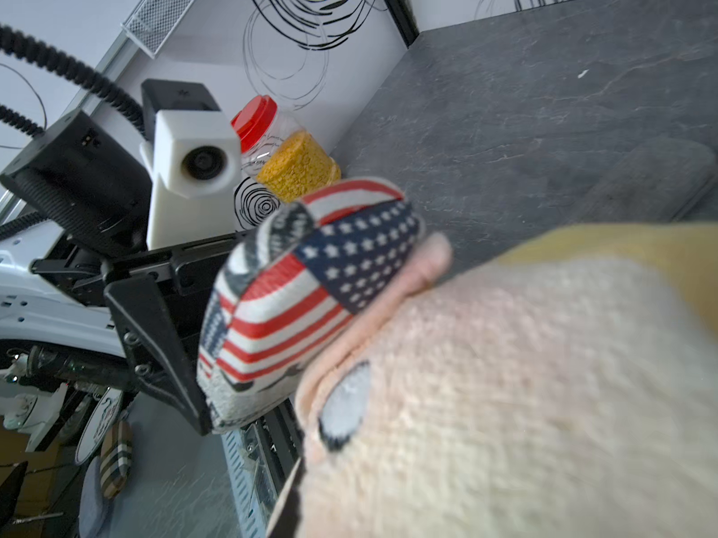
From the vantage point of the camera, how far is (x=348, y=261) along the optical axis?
2.54 inches

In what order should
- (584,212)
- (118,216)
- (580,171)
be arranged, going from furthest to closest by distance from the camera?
(580,171), (584,212), (118,216)

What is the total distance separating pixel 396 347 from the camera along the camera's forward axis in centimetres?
6.1

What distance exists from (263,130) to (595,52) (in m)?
0.478

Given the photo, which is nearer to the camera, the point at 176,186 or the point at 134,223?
the point at 176,186

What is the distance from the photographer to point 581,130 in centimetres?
36.4

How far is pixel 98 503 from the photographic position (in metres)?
0.566

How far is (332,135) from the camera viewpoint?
2.415 feet

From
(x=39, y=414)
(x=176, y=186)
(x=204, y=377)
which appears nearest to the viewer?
(x=204, y=377)

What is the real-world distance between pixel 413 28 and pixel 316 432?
2.983 feet

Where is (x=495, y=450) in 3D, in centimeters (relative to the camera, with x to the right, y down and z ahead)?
(2.0, 2.5, 4.5)

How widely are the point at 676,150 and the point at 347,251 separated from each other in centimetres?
35.3

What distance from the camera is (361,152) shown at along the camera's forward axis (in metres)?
0.636

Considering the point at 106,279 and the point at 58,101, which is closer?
the point at 106,279

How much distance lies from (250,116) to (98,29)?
0.290 metres

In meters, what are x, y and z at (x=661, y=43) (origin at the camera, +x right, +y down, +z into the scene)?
(0.341, -0.238, 0.355)

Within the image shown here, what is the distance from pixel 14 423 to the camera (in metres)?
0.918

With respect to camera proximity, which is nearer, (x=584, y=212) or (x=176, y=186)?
(x=176, y=186)

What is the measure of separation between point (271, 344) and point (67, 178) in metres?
0.202

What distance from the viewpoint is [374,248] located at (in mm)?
68

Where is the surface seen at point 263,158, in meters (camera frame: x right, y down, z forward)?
(-0.171, -0.183, 0.526)

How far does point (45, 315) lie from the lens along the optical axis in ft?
1.115

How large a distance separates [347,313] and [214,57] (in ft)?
2.339
